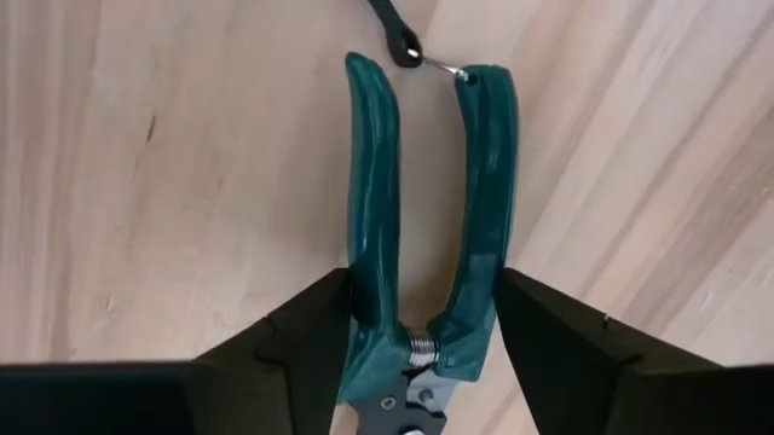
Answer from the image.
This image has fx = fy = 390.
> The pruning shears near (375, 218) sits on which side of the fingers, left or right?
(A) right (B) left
B
